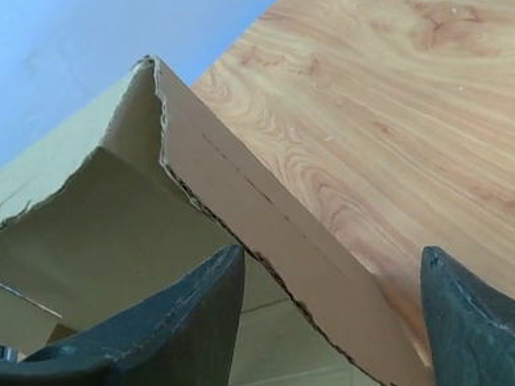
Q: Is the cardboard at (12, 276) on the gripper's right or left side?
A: I'd say left.
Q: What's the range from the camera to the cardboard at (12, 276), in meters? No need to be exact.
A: About 0.35 m from the camera.
